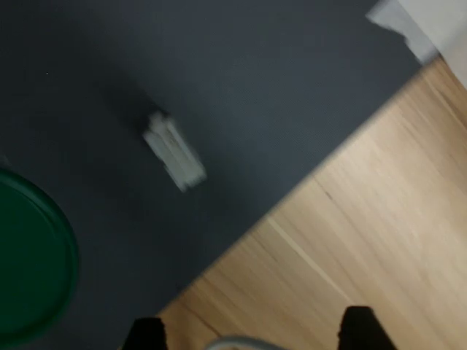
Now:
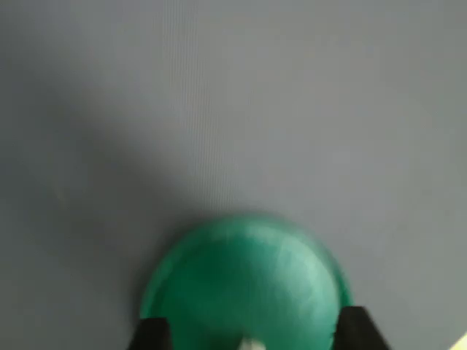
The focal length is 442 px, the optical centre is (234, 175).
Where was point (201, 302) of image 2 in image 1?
out of view
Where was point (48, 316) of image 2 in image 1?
out of view
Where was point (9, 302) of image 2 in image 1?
out of view
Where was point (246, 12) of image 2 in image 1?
out of view
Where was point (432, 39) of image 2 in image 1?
out of view
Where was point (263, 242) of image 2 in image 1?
out of view
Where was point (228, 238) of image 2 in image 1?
out of view
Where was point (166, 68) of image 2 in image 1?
out of view
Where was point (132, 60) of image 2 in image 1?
out of view
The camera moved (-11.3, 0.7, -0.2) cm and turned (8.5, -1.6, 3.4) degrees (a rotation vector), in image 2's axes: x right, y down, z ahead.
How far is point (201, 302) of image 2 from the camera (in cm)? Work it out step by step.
Match in image 1: out of view, so can't triangulate
Depth ≈ 19.4 cm
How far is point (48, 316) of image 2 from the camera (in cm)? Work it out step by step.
Match in image 1: out of view, so can't triangulate
Depth ≈ 19.2 cm
